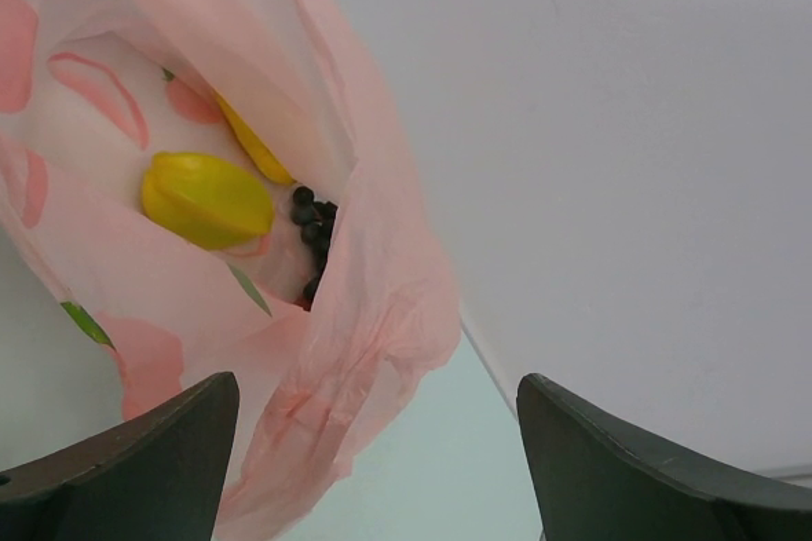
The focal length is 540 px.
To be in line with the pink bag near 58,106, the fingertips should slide 7.8 inches left.
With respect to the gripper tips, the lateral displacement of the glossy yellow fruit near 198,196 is 4.4 inches left.
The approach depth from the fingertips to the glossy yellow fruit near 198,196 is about 7.6 inches.
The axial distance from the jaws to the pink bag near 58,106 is 9.1 inches.
